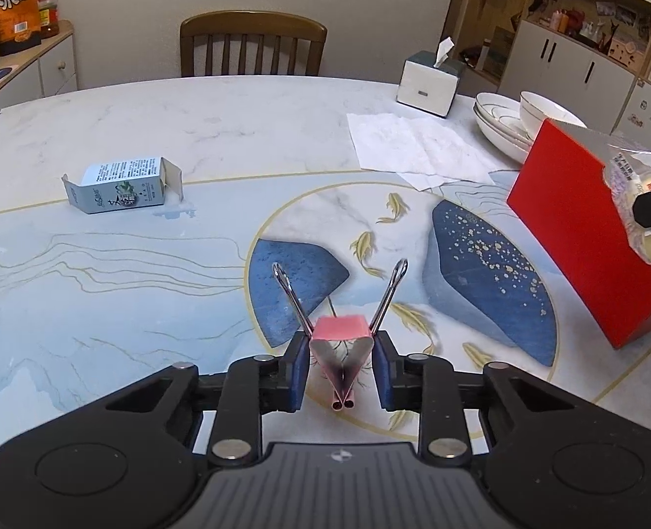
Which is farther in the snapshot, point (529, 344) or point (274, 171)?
point (274, 171)

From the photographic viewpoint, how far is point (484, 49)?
7.728 feet

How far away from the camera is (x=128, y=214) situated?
0.269 meters

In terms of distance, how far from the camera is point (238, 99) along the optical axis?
45.1cm

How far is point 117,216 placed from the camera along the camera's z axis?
0.875 ft

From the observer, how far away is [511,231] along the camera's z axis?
1.093ft

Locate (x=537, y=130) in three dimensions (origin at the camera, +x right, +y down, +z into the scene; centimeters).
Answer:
(28.4, -17.9, 41.4)

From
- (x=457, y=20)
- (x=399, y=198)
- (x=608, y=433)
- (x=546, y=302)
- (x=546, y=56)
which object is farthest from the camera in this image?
(x=457, y=20)

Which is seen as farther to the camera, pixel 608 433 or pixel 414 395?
pixel 414 395

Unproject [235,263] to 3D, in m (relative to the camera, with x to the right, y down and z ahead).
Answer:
(-0.062, -0.001, 0.252)

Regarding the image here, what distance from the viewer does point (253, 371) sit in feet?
0.336

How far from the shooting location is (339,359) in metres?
0.134

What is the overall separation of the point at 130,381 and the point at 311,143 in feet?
0.999

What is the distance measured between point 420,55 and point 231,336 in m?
0.533

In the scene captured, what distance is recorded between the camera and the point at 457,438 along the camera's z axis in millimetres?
62

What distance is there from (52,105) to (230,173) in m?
0.366

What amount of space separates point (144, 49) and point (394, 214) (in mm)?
1057

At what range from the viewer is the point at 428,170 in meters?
0.380

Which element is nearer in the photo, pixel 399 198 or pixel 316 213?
pixel 316 213

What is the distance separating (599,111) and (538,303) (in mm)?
2087

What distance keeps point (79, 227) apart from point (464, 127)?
51.6cm

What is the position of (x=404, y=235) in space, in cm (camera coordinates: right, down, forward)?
(6.5, -2.4, 30.1)

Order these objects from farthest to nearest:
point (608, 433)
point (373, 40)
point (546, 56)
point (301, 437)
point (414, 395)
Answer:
point (546, 56), point (373, 40), point (301, 437), point (414, 395), point (608, 433)
